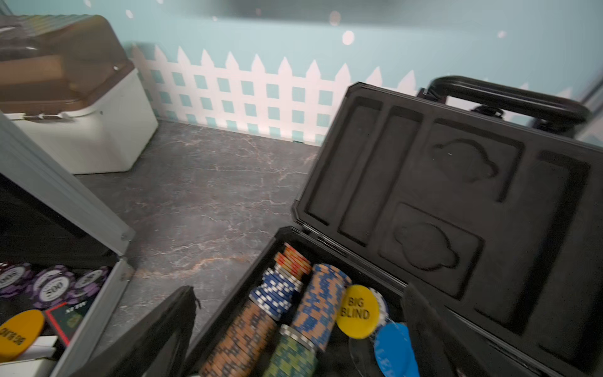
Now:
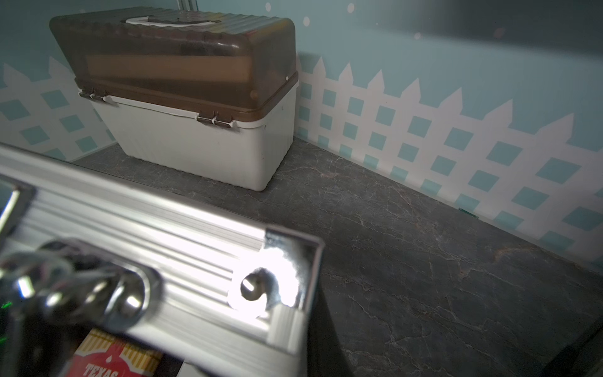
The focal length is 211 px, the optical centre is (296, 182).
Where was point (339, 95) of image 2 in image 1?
[184, 75]
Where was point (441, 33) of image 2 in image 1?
[228, 15]
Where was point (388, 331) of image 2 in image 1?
[227, 224]
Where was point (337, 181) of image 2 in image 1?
[199, 145]
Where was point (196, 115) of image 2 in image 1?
[22, 115]
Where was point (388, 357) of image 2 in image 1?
[225, 237]
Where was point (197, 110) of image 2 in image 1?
[22, 110]
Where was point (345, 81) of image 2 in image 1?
[183, 62]
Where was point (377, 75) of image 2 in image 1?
[203, 53]
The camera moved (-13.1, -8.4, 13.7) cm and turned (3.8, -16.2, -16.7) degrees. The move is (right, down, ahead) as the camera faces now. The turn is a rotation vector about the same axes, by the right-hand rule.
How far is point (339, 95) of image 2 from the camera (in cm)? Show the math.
Same point in image 1: (184, 75)
Lens distortion: small, but non-square pixels can throw off triangulation
Estimated depth ≈ 43.6 cm
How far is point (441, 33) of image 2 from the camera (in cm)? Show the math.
Same point in image 1: (228, 15)
Lens distortion: small, but non-square pixels can throw off triangulation
Estimated depth ≈ 30.0 cm
